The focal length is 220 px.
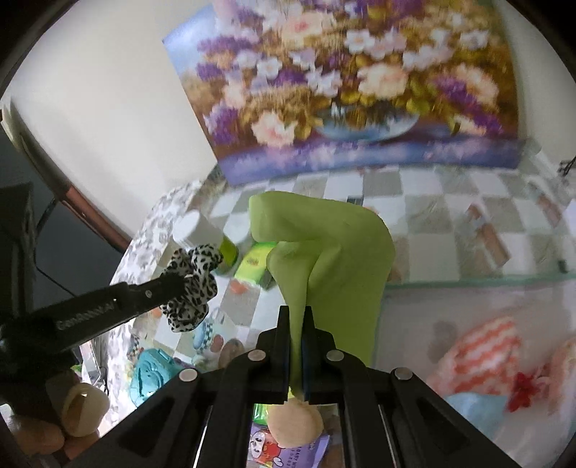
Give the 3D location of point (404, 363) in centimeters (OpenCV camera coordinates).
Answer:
(10.7, 10.5, 17.3)

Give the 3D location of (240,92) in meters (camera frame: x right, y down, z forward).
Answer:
(-0.089, -0.282, 0.304)

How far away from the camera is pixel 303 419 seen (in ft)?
0.492

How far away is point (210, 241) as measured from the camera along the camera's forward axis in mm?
272

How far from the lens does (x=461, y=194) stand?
0.783ft

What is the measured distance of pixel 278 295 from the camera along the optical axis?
0.274 m

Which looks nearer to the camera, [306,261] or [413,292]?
[306,261]

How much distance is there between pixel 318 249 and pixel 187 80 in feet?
1.443

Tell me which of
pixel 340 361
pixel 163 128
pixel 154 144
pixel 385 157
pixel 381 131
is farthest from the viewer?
pixel 154 144

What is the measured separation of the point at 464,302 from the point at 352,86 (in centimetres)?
32.2

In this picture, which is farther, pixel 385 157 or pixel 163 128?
pixel 163 128

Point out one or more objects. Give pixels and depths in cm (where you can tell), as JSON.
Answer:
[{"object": "lime-green cloth", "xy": [324, 252], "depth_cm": 11.2}, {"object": "striped orange cloth", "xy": [482, 356]}, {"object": "teal case", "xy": [151, 378], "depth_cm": 16.7}]

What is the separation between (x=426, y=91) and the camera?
213 mm

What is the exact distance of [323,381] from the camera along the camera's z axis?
66 mm

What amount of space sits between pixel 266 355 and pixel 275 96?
371 millimetres

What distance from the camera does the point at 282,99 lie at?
299 millimetres

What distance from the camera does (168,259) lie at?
0.389 m

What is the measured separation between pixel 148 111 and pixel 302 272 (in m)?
0.639
